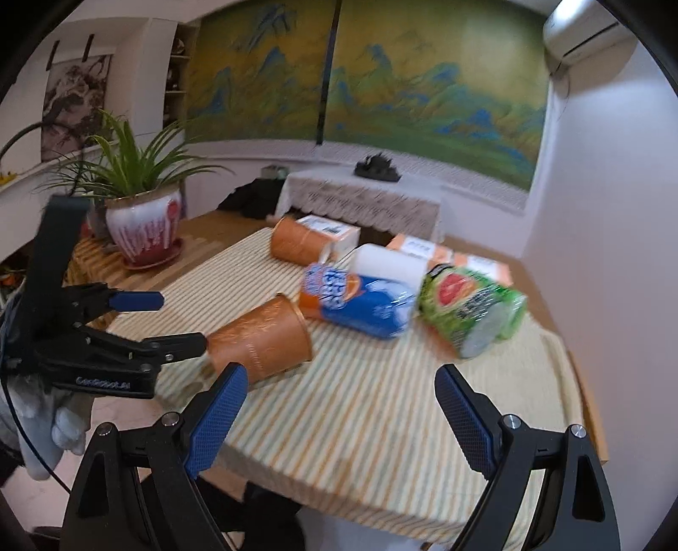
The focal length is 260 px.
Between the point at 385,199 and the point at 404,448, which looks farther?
the point at 385,199

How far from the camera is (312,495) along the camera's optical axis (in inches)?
6.44

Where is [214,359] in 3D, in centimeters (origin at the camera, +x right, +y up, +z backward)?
(-10.2, -5.3, -19.0)

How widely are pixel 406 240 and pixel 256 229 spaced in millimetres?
1106

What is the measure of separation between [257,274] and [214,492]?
0.46 meters

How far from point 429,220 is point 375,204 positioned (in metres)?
0.24

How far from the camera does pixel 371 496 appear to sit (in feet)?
0.50

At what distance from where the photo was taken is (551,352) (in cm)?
31.8

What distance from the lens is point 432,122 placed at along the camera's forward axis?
1329 mm

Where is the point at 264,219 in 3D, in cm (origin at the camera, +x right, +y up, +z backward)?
(-45.4, 43.7, -146.3)

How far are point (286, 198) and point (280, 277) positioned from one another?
3.011 feet

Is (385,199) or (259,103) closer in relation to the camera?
(385,199)

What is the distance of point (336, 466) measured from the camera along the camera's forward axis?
0.574 ft

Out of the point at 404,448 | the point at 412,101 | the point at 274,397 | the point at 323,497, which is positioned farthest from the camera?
the point at 412,101

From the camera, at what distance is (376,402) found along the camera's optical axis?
232 millimetres

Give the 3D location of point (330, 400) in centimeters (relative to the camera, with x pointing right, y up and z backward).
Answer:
(-1.0, -10.0, -22.8)

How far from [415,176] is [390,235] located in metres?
0.73

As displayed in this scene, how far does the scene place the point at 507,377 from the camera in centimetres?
26.5

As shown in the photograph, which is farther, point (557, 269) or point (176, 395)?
point (557, 269)

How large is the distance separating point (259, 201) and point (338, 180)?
574 mm

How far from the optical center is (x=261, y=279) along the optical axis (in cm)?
38.1

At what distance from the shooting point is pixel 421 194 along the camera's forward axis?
3.504 feet

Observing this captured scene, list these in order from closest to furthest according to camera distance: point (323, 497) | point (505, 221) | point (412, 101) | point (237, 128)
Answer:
point (323, 497) < point (412, 101) < point (505, 221) < point (237, 128)
